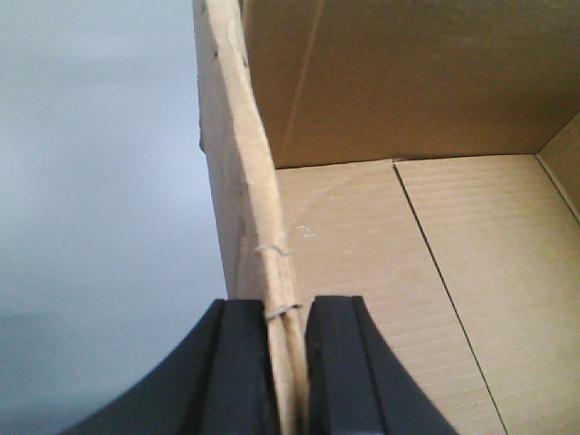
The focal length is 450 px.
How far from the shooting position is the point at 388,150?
35.1 centimetres

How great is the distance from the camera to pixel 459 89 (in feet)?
1.036

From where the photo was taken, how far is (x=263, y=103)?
29.3 cm

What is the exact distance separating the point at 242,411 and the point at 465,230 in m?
0.325

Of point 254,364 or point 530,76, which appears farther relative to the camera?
point 530,76

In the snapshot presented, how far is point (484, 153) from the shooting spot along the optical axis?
383 millimetres

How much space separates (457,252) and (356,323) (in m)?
0.281

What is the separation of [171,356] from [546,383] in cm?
30.8

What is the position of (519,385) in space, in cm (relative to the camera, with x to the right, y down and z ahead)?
(15.7, 12.4, 29.5)

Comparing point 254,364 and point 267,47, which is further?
point 267,47

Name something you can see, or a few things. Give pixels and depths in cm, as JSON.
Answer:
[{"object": "brown cardboard carton", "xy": [426, 264], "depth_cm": 33.0}]

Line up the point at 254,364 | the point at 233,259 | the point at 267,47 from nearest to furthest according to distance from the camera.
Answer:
1. the point at 254,364
2. the point at 233,259
3. the point at 267,47

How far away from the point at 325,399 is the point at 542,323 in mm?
315

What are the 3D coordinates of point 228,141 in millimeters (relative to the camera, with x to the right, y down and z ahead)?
(-13, -14, 114)

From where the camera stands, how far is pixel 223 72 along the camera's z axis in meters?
0.111

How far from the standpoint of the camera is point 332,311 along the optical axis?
92mm

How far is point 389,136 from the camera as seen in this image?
0.337 meters

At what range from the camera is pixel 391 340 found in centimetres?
29.4
